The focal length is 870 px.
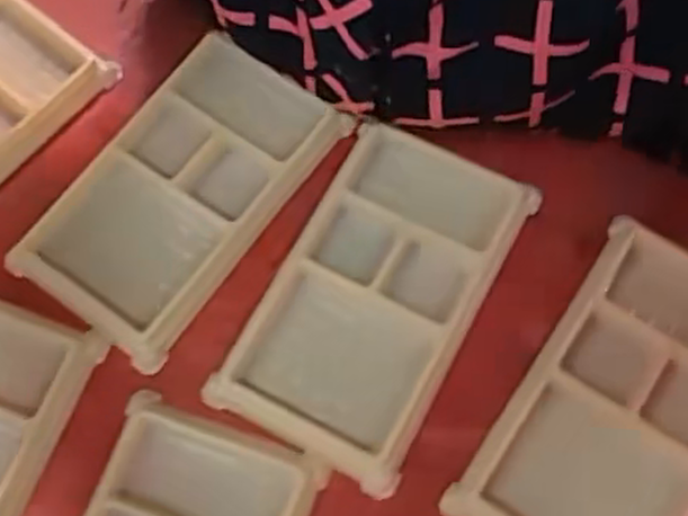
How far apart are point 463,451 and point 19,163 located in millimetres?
222

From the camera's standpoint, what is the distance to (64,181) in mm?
376

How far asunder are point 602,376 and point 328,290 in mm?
111

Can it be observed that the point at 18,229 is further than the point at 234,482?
Yes

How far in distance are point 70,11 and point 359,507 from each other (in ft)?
0.922

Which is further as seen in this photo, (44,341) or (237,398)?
(44,341)

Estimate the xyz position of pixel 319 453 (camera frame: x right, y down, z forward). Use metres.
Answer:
(-0.009, 0.073, 0.325)

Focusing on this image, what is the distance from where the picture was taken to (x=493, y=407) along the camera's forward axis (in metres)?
0.333

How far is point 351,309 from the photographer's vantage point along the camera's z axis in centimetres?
34.5

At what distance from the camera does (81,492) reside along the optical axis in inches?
12.86

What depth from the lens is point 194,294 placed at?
34.2 centimetres

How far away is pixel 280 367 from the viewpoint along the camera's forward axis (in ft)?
1.139

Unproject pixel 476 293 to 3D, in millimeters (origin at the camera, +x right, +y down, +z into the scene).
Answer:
(53, 14, 345)

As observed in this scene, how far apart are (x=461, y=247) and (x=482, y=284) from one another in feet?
0.056

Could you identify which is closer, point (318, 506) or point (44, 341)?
point (318, 506)

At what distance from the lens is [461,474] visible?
1.061 feet

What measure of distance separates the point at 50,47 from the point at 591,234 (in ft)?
0.831

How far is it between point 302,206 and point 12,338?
0.132 metres

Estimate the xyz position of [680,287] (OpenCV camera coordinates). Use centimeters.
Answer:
(13.1, 1.2, 34.2)

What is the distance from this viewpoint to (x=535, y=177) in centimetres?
37.0

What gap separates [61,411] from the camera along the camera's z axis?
1.088 feet
